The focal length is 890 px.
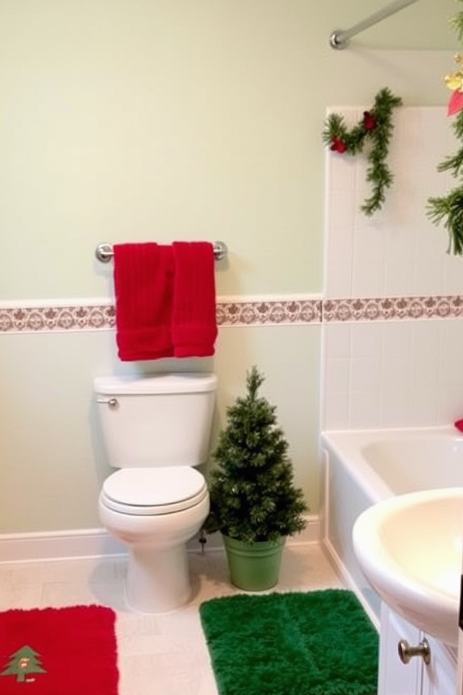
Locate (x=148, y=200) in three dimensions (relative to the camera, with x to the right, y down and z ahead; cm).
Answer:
(-30, -53, 321)

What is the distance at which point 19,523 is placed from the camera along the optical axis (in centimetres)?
335

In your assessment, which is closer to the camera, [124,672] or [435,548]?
[435,548]

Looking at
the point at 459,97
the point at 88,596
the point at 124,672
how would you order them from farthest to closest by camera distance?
the point at 88,596
the point at 124,672
the point at 459,97

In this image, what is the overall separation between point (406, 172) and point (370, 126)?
23cm

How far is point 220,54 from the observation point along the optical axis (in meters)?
3.17

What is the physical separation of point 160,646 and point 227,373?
1.06m

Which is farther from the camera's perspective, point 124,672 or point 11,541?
point 11,541

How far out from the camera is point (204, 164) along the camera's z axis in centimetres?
322

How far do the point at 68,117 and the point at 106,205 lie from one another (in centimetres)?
33

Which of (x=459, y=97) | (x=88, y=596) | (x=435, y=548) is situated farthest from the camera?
(x=88, y=596)

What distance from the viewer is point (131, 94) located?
10.3 ft

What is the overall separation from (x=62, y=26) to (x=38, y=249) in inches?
30.1

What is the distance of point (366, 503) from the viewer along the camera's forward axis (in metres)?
2.92

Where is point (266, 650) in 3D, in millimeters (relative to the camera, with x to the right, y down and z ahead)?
(107, 934, 2713)

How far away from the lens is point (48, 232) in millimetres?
3184

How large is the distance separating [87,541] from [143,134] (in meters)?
1.54

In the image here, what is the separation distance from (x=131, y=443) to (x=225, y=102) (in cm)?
126

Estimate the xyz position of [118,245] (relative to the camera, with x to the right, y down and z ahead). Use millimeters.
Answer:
(-399, -357, 3147)

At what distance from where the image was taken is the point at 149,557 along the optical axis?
9.70 feet

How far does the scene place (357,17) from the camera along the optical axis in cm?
321

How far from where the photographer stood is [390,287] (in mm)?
3389

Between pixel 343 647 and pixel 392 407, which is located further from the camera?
pixel 392 407
